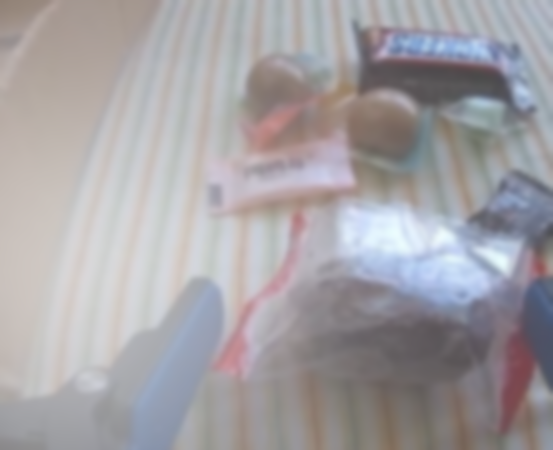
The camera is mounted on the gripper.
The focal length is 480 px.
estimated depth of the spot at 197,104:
18.3 cm.
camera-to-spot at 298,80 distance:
16.5 cm.
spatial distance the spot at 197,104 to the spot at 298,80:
4.4 cm.
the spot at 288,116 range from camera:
15.9 cm.
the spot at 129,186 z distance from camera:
16.4 cm.
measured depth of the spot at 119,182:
16.5 cm.
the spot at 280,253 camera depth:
14.4 cm.
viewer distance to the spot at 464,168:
15.7 cm.
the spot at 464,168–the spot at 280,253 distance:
7.2 cm.
